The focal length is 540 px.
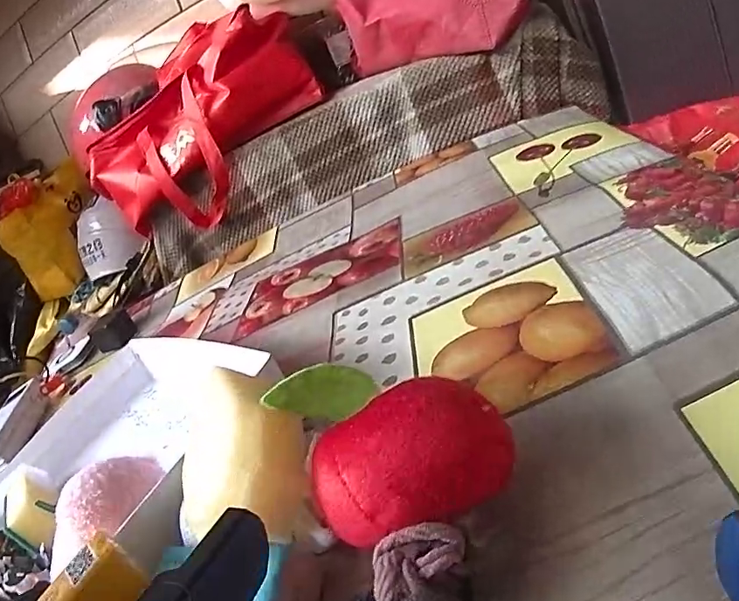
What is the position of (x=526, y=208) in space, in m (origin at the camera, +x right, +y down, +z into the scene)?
(0.118, -0.072, 0.398)

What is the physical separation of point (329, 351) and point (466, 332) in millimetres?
100

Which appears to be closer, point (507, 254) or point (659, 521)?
point (659, 521)

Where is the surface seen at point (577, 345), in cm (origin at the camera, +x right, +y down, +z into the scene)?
(9.5, 2.0, 23.4)

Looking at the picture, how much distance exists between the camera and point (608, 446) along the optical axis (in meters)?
0.18

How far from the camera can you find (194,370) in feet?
1.19

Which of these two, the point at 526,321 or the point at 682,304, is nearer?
the point at 682,304

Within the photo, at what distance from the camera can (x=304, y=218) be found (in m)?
0.67

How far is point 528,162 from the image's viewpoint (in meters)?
0.48

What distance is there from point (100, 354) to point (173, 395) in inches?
13.29

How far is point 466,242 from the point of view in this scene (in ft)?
1.27

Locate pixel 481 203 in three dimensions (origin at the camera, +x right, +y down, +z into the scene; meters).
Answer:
(0.094, -0.084, 0.451)

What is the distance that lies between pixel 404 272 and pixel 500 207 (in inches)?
3.92

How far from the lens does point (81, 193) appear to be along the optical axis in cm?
103.1

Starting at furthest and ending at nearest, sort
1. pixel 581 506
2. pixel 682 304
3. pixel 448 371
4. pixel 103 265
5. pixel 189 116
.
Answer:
pixel 103 265, pixel 189 116, pixel 448 371, pixel 682 304, pixel 581 506

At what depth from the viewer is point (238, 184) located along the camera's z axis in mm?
807

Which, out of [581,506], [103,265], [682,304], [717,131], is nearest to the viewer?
[581,506]

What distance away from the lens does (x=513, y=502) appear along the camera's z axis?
177mm

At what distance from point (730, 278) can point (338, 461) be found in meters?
0.19

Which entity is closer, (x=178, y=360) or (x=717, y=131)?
(x=178, y=360)

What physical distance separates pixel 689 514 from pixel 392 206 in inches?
17.91

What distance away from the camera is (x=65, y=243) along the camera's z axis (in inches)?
39.00

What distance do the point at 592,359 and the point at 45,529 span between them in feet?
1.11
